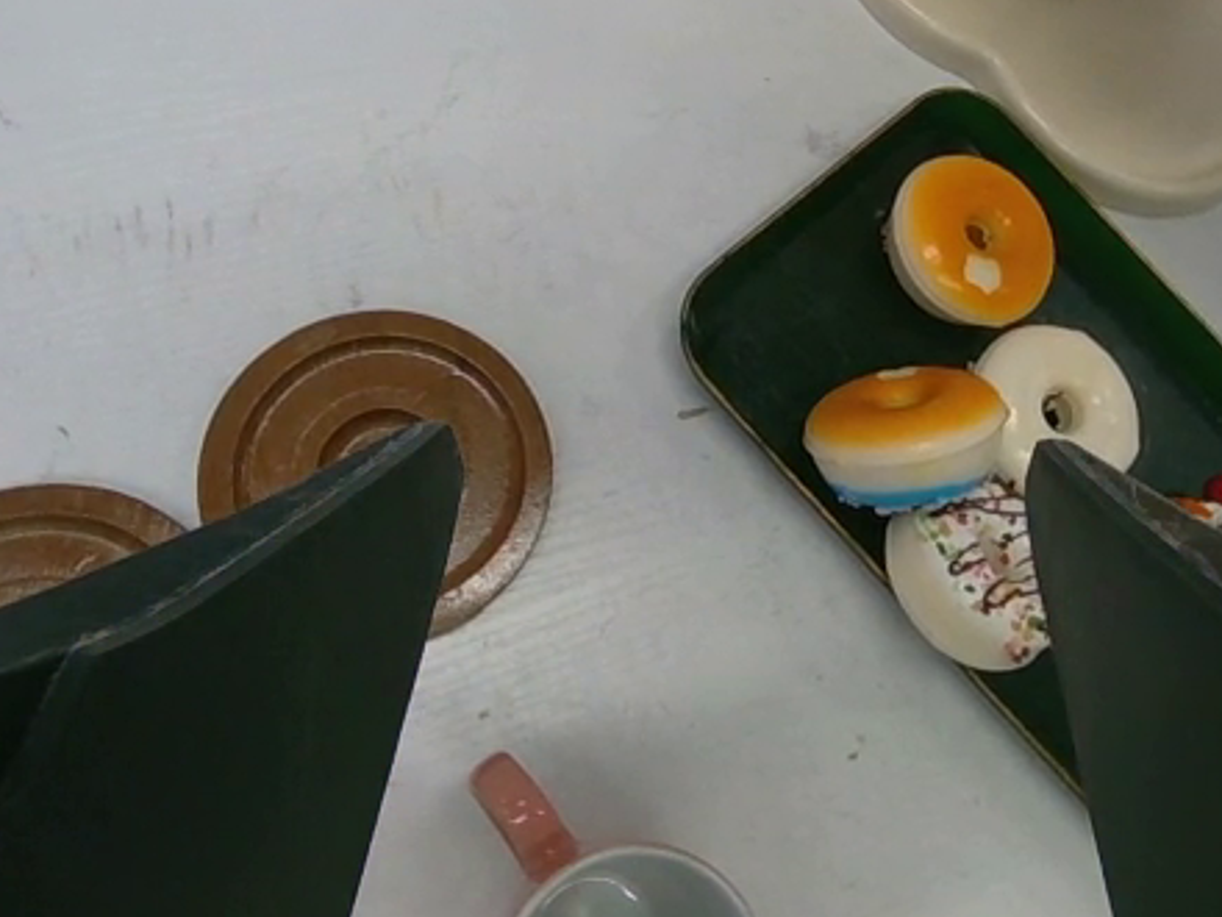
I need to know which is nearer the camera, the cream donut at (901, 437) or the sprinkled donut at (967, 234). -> cream donut
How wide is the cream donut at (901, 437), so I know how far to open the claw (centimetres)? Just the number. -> 6.5
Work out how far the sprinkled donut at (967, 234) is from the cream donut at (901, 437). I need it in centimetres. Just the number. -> 10.5
